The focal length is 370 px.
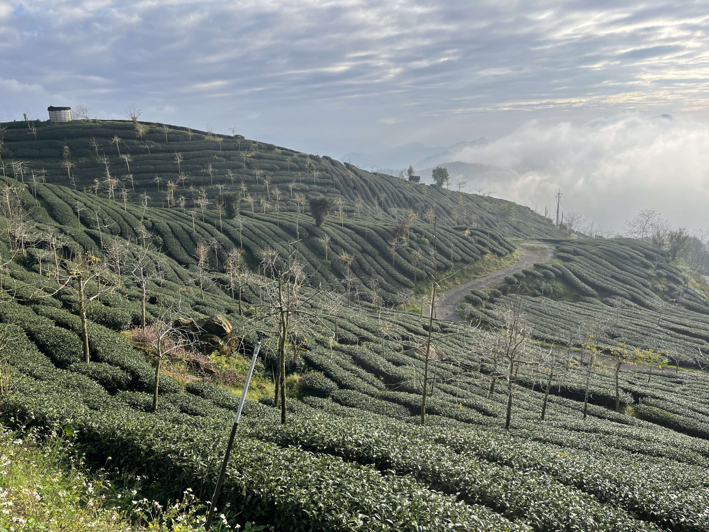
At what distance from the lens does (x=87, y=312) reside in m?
29.2

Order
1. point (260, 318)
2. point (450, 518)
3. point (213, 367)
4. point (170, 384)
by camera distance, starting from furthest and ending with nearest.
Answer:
point (213, 367)
point (170, 384)
point (260, 318)
point (450, 518)

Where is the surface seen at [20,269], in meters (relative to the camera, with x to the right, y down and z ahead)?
(-34.11, 0.33, 37.31)

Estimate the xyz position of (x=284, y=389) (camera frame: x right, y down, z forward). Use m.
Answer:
(-2.98, 5.25, 15.51)

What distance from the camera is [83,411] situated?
45.1 feet

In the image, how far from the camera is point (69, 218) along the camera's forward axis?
6094 centimetres

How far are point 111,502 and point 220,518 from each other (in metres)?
3.32

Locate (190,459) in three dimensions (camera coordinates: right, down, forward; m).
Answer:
(-4.93, 5.83, 11.02)

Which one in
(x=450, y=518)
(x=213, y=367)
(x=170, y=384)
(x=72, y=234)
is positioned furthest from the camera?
(x=72, y=234)

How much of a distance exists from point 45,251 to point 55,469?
40973 millimetres

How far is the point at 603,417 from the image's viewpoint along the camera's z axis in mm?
34625

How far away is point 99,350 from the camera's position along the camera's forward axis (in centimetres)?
2495

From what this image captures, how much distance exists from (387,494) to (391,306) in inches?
2399

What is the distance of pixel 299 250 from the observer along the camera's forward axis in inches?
3039

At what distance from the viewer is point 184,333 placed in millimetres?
29062

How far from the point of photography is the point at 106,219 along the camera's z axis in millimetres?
63938

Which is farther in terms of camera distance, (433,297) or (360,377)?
(360,377)

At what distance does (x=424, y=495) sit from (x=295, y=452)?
4.33 meters

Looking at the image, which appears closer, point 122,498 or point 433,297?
point 122,498

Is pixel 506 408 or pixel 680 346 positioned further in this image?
pixel 680 346

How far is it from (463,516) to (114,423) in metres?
11.6

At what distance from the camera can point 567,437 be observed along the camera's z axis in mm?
23469

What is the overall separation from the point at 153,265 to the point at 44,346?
3048cm
